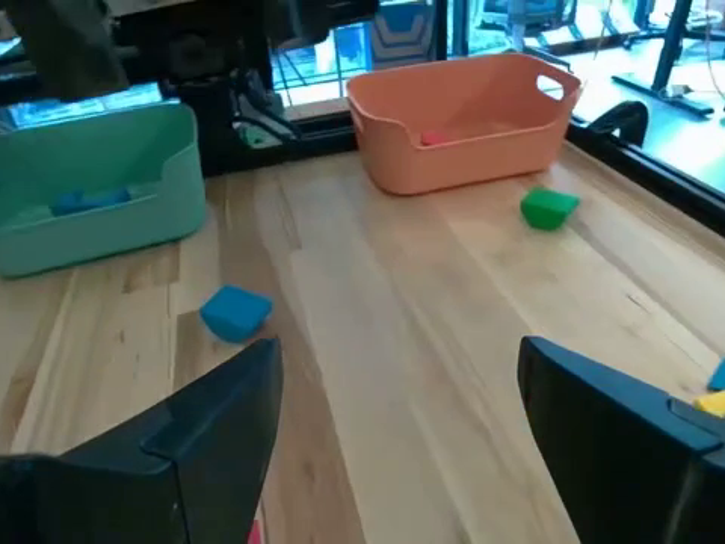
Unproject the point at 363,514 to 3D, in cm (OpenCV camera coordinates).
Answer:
(0.0, 11.1, 22.5)

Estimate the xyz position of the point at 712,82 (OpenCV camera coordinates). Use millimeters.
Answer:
(2034, -1104, 2850)

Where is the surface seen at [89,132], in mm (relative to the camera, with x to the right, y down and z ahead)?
(-255, -130, 456)

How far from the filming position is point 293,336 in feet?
1.052

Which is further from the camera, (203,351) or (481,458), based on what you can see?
(203,351)

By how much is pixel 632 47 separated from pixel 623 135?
361.3cm

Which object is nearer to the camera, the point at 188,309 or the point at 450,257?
the point at 188,309

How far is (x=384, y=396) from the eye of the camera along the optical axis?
0.277m

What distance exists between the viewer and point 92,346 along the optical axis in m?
0.327

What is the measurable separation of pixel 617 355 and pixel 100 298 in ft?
1.173

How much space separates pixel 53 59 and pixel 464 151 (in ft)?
1.057

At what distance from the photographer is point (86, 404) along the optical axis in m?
0.288

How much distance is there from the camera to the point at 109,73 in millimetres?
183

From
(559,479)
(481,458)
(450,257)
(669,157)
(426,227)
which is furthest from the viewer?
(669,157)

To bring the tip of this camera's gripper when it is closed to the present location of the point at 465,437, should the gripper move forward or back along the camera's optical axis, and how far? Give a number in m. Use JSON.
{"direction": "forward", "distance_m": 0.143}

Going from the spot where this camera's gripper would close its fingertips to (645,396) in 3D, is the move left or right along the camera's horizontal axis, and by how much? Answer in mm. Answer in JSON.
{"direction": "right", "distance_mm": 33}

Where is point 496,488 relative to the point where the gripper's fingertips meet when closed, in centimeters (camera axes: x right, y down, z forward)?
(5.3, 8.3, 12.1)

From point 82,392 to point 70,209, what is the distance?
0.667 ft

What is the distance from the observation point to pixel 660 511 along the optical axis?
2.51 inches

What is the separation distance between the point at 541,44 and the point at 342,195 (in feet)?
11.004

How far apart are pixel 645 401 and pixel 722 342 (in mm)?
275

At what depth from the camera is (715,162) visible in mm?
2163

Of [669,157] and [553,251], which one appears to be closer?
[553,251]

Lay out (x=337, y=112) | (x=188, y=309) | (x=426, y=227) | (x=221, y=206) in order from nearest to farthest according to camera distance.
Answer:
(x=188, y=309)
(x=426, y=227)
(x=221, y=206)
(x=337, y=112)

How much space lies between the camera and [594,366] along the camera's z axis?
0.089 meters

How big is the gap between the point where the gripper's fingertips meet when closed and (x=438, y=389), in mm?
179

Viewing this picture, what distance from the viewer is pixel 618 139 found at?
47.3 centimetres
